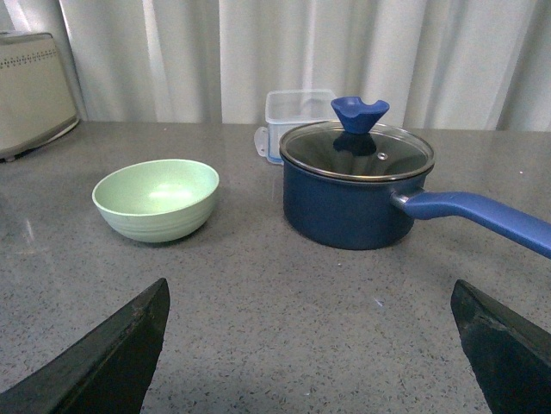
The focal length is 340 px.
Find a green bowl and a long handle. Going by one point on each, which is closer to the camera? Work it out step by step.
Green bowl: at (156, 202), depth ≈ 43.2 cm
Long handle: at (530, 232), depth ≈ 23.4 cm
Compare the depths: 23.4 < 43.2
Closer: long handle
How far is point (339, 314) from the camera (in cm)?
29.1
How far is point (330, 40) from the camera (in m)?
0.66
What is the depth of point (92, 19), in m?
0.66
